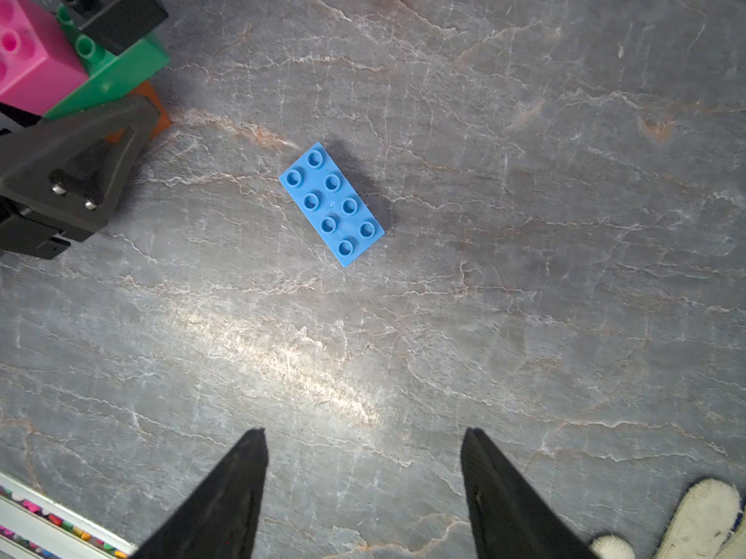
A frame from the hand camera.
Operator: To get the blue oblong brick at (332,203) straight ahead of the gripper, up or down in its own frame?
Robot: It's up.
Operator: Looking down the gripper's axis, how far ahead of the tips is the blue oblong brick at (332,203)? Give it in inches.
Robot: Around 4.7 inches forward.
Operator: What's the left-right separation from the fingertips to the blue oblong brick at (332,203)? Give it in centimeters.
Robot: 1.8 centimeters left, approximately.
